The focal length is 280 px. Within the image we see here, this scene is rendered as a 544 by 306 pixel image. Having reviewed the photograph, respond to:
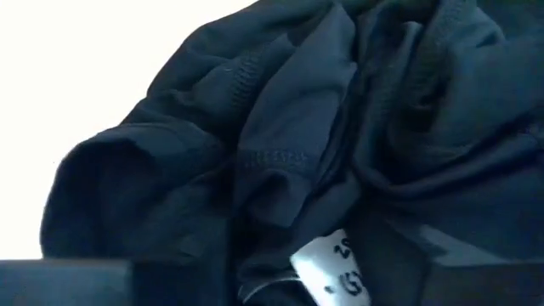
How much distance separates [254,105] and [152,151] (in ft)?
0.105

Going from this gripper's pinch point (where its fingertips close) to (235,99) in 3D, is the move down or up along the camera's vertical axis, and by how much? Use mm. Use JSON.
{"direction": "up", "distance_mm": 35}

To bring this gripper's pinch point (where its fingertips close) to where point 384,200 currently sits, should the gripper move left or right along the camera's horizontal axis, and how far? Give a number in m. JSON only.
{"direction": "right", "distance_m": 0.025}

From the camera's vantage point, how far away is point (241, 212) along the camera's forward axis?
8.2 centimetres

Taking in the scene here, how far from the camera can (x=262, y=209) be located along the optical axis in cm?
7.8

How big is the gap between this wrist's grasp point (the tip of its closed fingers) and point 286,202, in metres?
0.035

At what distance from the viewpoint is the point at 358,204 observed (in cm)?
9.1

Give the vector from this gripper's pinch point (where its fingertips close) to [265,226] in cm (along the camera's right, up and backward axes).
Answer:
(-1.3, -0.2, 3.0)

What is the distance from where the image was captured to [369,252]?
0.086 metres

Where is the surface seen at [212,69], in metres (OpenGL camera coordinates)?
(-0.019, 0.027, -0.088)

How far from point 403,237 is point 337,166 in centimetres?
2.8

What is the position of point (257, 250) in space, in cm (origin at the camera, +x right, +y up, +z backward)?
(-0.5, -2.8, -8.2)

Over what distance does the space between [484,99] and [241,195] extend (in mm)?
77

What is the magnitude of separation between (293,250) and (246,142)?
0.035 metres

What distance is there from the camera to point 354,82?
0.286 ft

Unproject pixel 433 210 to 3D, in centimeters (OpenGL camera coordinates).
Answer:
(5.0, -1.8, -8.7)

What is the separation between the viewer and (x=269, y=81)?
0.085 metres

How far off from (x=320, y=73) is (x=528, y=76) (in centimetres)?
6.1

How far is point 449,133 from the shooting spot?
0.082 meters

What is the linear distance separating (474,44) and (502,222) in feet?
0.184

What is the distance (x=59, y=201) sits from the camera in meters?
0.080

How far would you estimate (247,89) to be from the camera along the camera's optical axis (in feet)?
0.284
